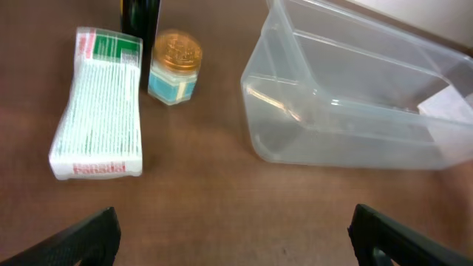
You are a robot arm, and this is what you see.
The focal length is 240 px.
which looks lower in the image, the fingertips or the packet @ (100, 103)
the fingertips

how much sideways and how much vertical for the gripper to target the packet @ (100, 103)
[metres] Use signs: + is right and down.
-0.092, -0.019

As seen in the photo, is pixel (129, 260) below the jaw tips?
yes

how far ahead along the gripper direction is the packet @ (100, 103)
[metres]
0.082

